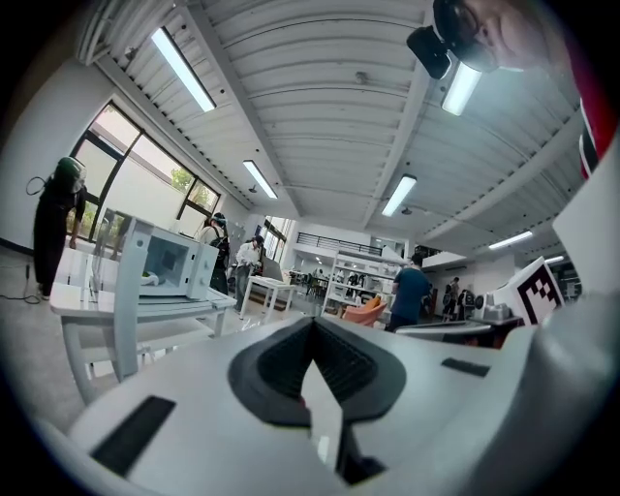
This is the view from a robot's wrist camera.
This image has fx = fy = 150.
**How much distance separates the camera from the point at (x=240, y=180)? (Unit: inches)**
122.6 in.

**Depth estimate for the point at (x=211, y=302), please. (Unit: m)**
0.534 m.

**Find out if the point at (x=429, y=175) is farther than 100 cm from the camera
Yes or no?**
Yes.

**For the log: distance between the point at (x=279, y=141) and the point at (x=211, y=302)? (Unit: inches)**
85.4 in.

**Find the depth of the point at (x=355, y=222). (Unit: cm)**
348.6 cm.

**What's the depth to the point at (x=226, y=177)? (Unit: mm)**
3072 mm.

